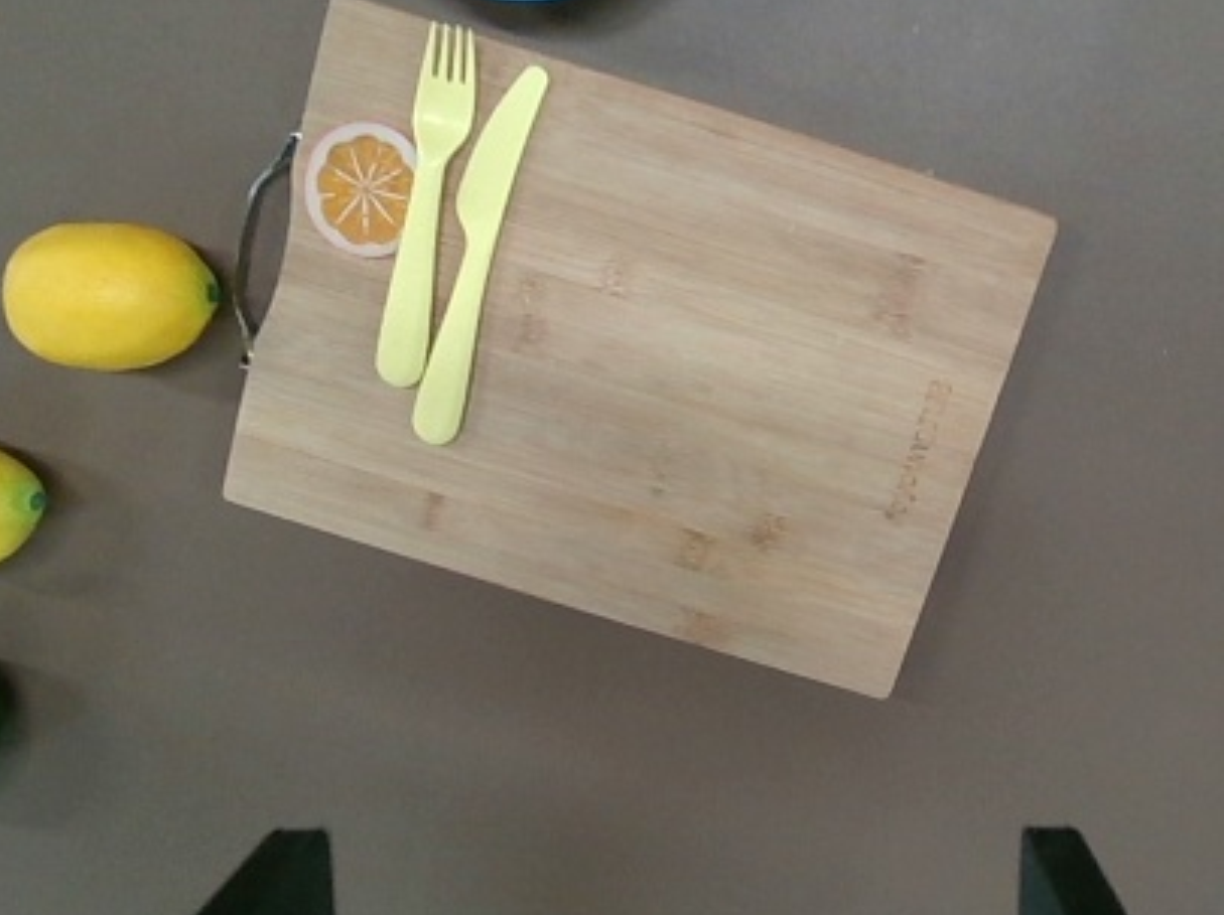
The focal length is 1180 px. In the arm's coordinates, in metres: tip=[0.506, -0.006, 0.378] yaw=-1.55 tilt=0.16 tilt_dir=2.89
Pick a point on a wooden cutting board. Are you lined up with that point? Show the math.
Wooden cutting board: at (754, 324)
Where the gripper would land: (764, 354)
Error right in the picture ≈ -0.004 m
Error up in the picture ≈ 0.013 m
Picture right, in the arm's axes = (cos(yaw), sin(yaw)) = (cos(-1.55), sin(-1.55)) = (0.021, -1.000)
Picture up, in the arm's axes = (-sin(yaw), cos(yaw)) = (1.000, 0.021)
Move = error right × picture right + error up × picture up = -0.004 × (0.021, -1.000) + 0.013 × (1.000, 0.021) = (0.013, 0.004) m
Target = tip + move = (0.506, -0.006) + (0.013, 0.004) = (0.519, -0.002) m
Distance to move = √(0.013² + 0.004²) = 0.014 m
Lined up (within 0.02 m)? 0.014 < 0.02, so yes
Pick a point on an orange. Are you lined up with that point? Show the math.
Orange: at (358, 185)
Where the gripper would land: (764, 354)
Error right in the picture ≈ -0.175 m
Error up in the picture ≈ 0.078 m
Picture right, in the arm's axes = (cos(yaw), sin(yaw)) = (cos(-1.55), sin(-1.55)) = (0.021, -1.000)
Picture up, in the arm's axes = (-sin(yaw), cos(yaw)) = (1.000, 0.021)
Move = error right × picture right + error up × picture up = -0.175 × (0.021, -1.000) + 0.078 × (1.000, 0.021) = (0.074, 0.177) m
Target = tip + move = (0.506, -0.006) + (0.074, 0.177) = (0.580, 0.171) m
Distance to move = √(0.074² + 0.177²) = 0.192 m
Lined up (within 0.02 m)? 0.192 ≥ 0.02, so no
